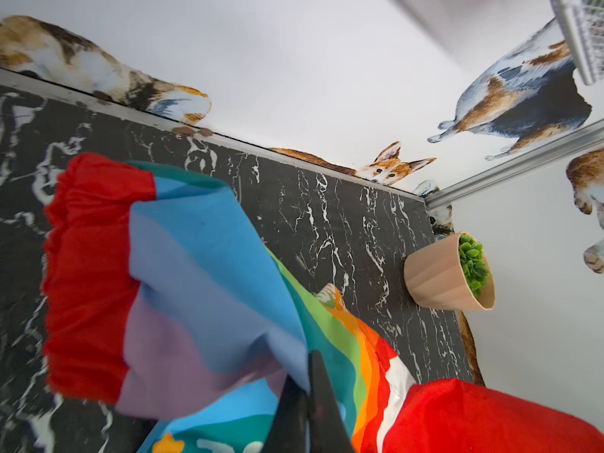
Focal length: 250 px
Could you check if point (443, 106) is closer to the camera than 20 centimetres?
No.
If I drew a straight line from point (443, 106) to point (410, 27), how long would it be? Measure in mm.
159 millimetres.
